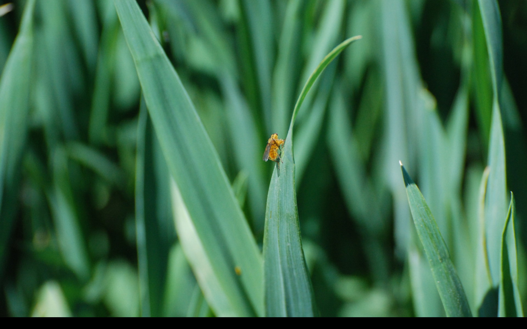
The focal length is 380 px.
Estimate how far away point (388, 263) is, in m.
0.144
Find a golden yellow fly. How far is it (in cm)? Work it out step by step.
Location: (273, 149)
Opposite edges: (274, 133), (278, 169)
Span in the image = √((278 − 274)² + (169 − 133)²) = 36 px
Actual span ≈ 1.0 cm
Depth = focal length × actual span / span in the image = 380 × 1.0 / 36 = 10.6 cm
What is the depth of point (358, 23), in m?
0.146
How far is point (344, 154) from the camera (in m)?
0.136
